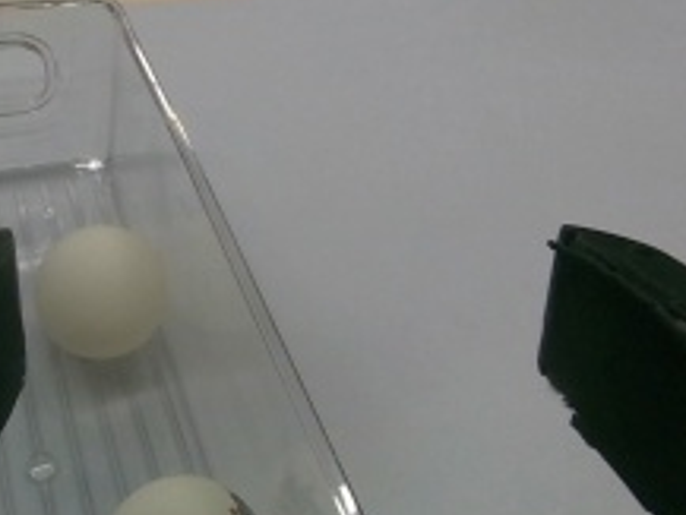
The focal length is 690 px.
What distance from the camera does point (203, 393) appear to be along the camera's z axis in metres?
0.21

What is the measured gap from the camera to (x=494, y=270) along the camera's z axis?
0.29 metres

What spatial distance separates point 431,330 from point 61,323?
0.13m

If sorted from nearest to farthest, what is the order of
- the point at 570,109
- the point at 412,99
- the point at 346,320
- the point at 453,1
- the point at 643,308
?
the point at 643,308 < the point at 346,320 < the point at 412,99 < the point at 570,109 < the point at 453,1

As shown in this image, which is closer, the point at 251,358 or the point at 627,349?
the point at 627,349

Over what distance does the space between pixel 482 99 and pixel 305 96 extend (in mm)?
97

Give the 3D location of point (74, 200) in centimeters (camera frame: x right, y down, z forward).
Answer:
(-10.3, -2.2, 25.0)

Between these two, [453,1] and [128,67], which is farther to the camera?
[453,1]

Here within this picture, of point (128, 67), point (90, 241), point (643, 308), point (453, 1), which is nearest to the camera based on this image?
point (643, 308)

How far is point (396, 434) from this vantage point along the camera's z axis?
226 mm

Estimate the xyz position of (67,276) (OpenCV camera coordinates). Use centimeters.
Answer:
(-7.7, 0.6, 18.3)

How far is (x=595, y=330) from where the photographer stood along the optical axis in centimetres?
9.1

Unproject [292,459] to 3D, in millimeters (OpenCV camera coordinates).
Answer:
(-12, 45, 157)

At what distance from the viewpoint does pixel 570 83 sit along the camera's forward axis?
0.40 metres

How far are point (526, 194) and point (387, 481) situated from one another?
162 mm

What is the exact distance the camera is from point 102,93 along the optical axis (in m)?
0.24

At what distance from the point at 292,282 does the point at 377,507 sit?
0.08 m

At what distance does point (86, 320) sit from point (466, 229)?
0.559 ft

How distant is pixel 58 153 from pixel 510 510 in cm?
20.3

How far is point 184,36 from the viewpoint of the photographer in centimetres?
33.8

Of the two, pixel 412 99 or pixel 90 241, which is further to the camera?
pixel 412 99

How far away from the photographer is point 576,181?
1.125 ft

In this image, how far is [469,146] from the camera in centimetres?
33.9
